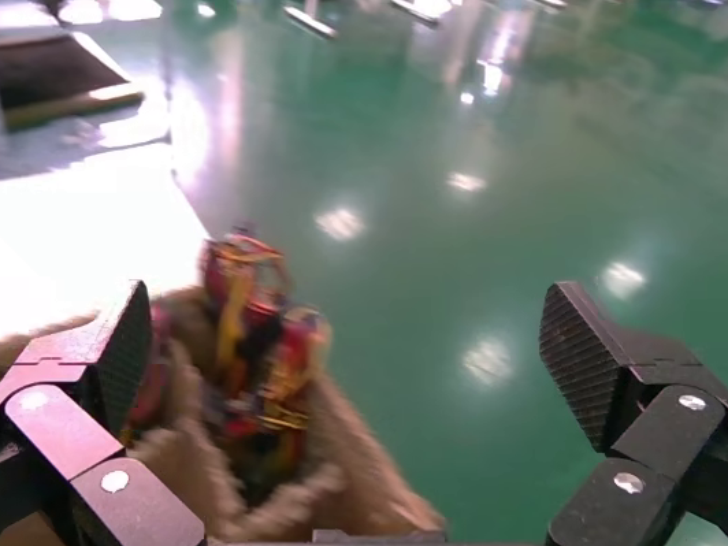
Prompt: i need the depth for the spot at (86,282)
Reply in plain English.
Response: Around 84.3 cm.

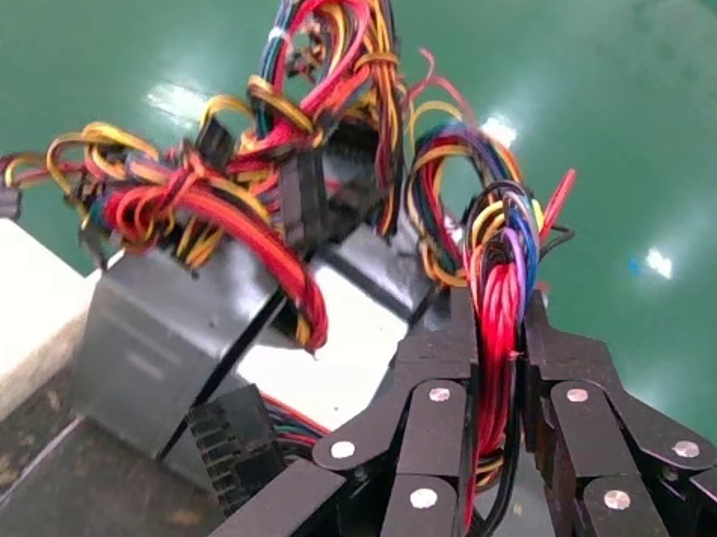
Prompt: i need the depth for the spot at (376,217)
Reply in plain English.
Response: Around 41.5 cm.

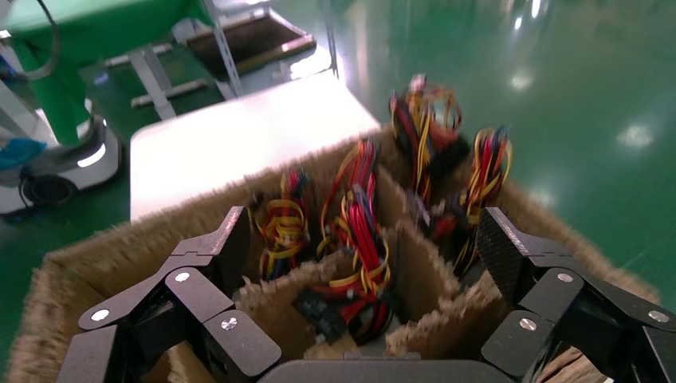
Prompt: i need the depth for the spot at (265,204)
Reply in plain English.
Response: Around 33.7 cm.

